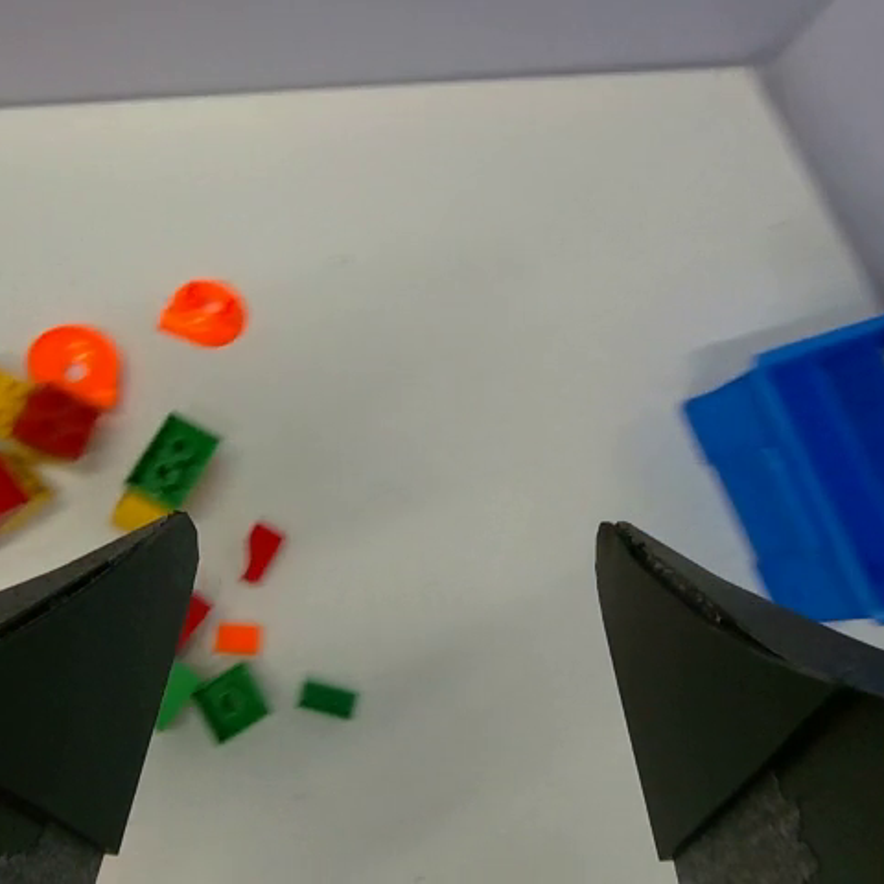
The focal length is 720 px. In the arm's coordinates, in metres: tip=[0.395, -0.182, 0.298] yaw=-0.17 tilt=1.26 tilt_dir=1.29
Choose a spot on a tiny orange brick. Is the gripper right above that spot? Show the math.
Tiny orange brick: pixel (238, 639)
Spot straight below the gripper: (252, 648)
Offset right in the picture ≈ -0.008 m
Offset up in the picture ≈ 0.005 m
Picture right, in the arm's axes = (cos(yaw), sin(yaw)) = (cos(-0.17), sin(-0.17)) = (0.986, -0.169)
Picture up, in the arm's axes = (-sin(yaw), cos(yaw)) = (0.169, 0.986)
Move = offset right × picture right + offset up × picture up = -0.008 × (0.986, -0.169) + 0.005 × (0.169, 0.986) = (-0.007, 0.006) m
New position = tip + move = (0.395, -0.182) + (-0.007, 0.006) = (0.388, -0.176) m
Distance to move = √((-0.007)² + 0.006²) = 0.009 m
Lined up (within 0.02 m)? 0.009 < 0.02, so yes
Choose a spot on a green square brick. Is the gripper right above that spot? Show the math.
Green square brick: pixel (231, 700)
Spot straight below the gripper: (252, 648)
Offset right in the picture ≈ -0.010 m
Offset up in the picture ≈ -0.027 m
Picture right, in the arm's axes = (cos(yaw), sin(yaw)) = (cos(-0.17), sin(-0.17)) = (0.986, -0.169)
Picture up, in the arm's axes = (-sin(yaw), cos(yaw)) = (0.169, 0.986)
Move = offset right × picture right + offset up × picture up = -0.010 × (0.986, -0.169) + (-0.027) × (0.169, 0.986) = (-0.014, -0.025) m
New position = tip + move = (0.395, -0.182) + (-0.014, -0.025) = (0.381, -0.207) m
Distance to move = √((-0.014)² + (-0.025)²) = 0.029 m
Lined up (within 0.02 m)? 0.029 ≥ 0.02, so no
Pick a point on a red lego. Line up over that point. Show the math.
Red lego: pixel (54, 424)
Spot straight below the gripper: (252, 648)
Offset right in the picture ≈ -0.113 m
Offset up in the picture ≈ 0.102 m
Picture right, in the arm's axes = (cos(yaw), sin(yaw)) = (cos(-0.17), sin(-0.17)) = (0.986, -0.169)
Picture up, in the arm's axes = (-sin(yaw), cos(yaw)) = (0.169, 0.986)
Move = offset right × picture right + offset up × picture up = -0.113 × (0.986, -0.169) + 0.102 × (0.169, 0.986) = (-0.094, 0.120) m
New position = tip + move = (0.395, -0.182) + (-0.094, 0.120) = (0.301, -0.062) m
Distance to move = √((-0.094)² + 0.120²) = 0.152 m
Lined up before the move (within 0.02 m)? 0.152 ≥ 0.02, so no
